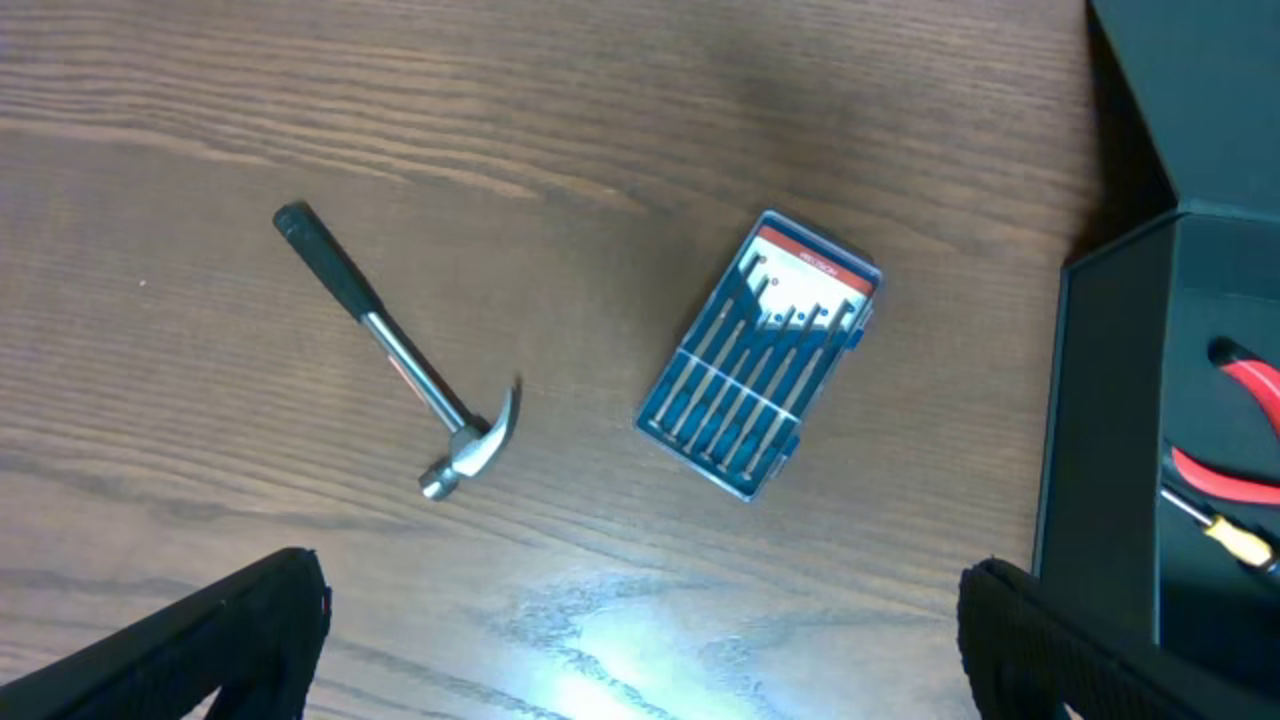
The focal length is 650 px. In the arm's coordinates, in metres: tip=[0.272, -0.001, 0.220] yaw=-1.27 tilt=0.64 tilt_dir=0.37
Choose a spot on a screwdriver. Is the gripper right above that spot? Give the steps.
Screwdriver: pixel (1247, 547)
Spot straight below the gripper: (666, 512)
Offset right in the picture ≈ 0.261 m
Offset up in the picture ≈ -0.013 m
Picture right, in the arm's axes = (cos(yaw), sin(yaw)) = (cos(-1.27), sin(-1.27)) = (0.296, -0.955)
Picture up, in the arm's axes = (-sin(yaw), cos(yaw)) = (0.955, 0.296)
Move = offset right · picture right + offset up · picture up = 0.261 · (0.296, -0.955) + (-0.013) · (0.955, 0.296) = (0.065, -0.253) m
Goal = tip + move = (0.272, -0.001) + (0.065, -0.253) = (0.337, -0.254) m
Distance to move = √(0.065² + (-0.253)²) = 0.261 m
Lined up (within 0.02 m)? 0.261 ≥ 0.02, so no
